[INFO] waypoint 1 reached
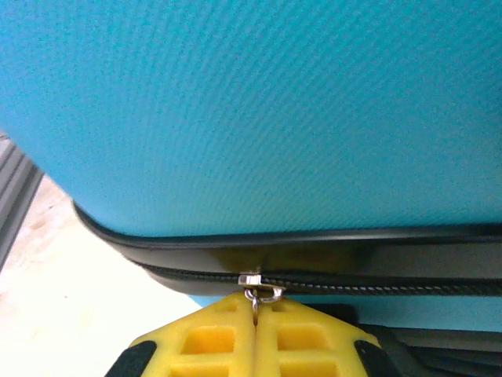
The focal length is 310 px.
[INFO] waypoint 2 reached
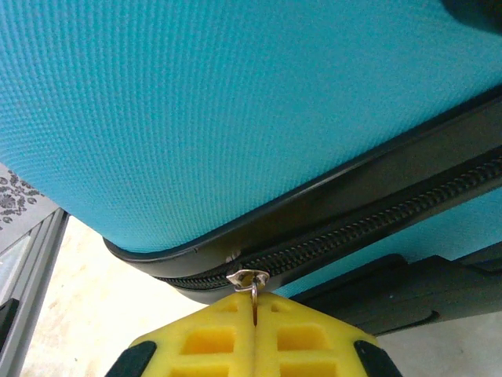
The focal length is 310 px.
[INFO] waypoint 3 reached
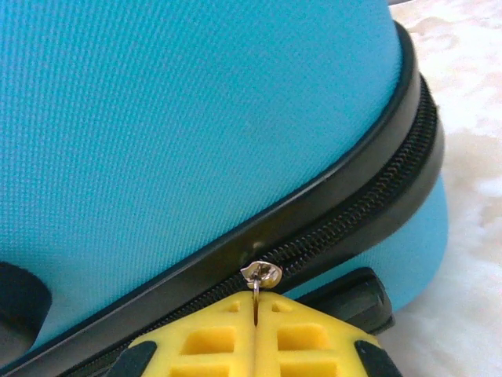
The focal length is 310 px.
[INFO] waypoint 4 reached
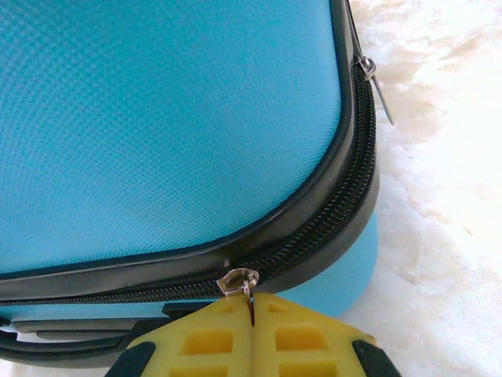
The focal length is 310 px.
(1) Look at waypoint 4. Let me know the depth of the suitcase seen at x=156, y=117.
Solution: Depth: 6.3 centimeters.
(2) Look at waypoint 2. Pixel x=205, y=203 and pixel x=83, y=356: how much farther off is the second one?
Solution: Pixel x=83, y=356 sits 19.0 centimeters further back.
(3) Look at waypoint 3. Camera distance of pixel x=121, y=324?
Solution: About 8.8 centimeters from the camera.
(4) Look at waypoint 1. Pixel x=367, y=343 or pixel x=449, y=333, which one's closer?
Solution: Pixel x=367, y=343 is the nearer one.
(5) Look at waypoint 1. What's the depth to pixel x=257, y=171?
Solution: Roughly 6.1 centimeters.
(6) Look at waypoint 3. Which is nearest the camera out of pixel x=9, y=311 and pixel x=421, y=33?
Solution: The closer one is pixel x=9, y=311.
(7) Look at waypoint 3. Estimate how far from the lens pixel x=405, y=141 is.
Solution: About 8.3 centimeters from the camera.
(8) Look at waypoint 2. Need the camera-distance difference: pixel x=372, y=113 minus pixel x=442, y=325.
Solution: Around -7.4 centimeters, I think.
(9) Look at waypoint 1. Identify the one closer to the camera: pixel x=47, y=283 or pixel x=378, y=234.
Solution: Pixel x=378, y=234, I think.
